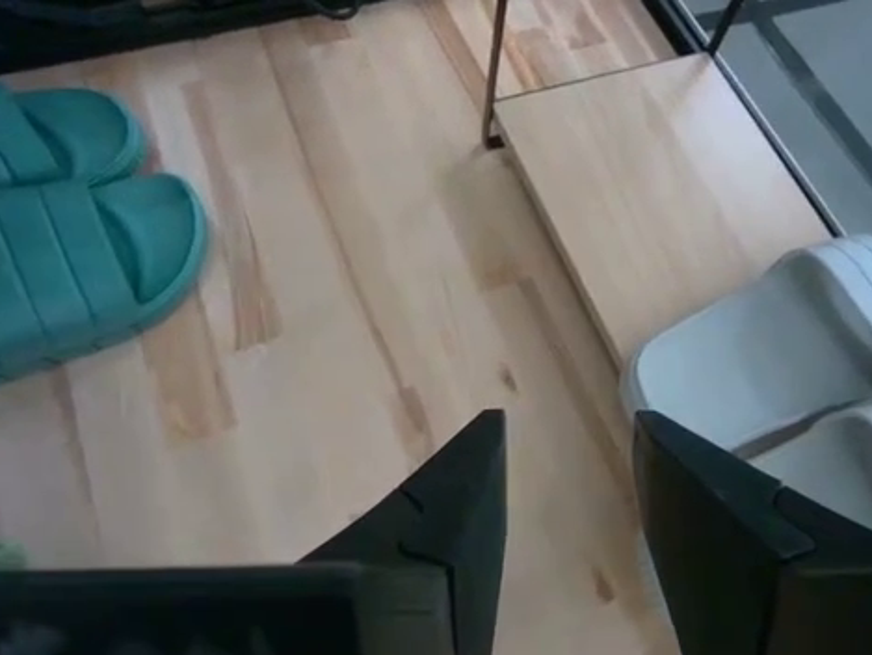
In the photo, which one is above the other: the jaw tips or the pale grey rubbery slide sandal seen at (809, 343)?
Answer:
the pale grey rubbery slide sandal seen at (809, 343)
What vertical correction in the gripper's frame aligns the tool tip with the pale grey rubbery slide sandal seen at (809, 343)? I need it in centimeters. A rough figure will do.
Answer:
down 8 cm
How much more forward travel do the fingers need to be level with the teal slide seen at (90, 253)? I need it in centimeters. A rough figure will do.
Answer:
about 26 cm
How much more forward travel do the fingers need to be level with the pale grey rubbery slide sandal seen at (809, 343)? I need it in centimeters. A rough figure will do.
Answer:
about 26 cm
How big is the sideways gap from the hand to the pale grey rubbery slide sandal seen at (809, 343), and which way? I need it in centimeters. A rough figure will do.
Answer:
right 16 cm
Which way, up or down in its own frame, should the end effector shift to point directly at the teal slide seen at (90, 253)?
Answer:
down
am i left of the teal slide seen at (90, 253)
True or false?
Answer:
false
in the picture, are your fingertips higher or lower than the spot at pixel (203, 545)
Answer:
higher
